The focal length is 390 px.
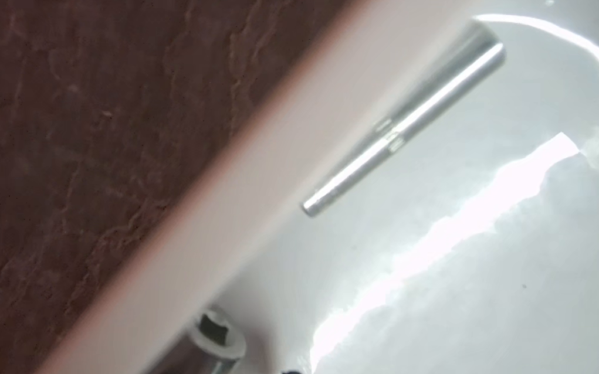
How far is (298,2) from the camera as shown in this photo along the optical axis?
0.279 feet

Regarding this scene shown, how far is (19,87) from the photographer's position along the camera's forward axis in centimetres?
7.8

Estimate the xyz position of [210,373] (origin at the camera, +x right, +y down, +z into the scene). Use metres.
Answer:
(-0.020, 0.038, 0.086)

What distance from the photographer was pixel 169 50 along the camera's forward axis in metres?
0.082

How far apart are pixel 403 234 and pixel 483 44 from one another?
1.60 inches

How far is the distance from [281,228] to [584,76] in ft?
0.224

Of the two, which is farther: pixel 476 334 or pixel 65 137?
pixel 476 334

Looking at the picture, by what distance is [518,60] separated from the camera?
0.095m

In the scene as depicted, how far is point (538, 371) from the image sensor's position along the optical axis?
0.388ft

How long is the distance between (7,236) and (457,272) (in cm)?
11.1

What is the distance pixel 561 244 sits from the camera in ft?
0.358

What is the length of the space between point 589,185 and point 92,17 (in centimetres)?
11.5

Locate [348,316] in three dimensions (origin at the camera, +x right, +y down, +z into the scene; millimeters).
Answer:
(11, 30, 105)

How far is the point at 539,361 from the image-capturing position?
0.117 m

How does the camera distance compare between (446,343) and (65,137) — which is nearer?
(65,137)

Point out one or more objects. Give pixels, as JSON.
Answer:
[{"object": "box wall", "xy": [249, 185]}]

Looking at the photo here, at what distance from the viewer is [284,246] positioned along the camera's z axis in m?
0.097

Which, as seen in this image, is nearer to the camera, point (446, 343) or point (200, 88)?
point (200, 88)
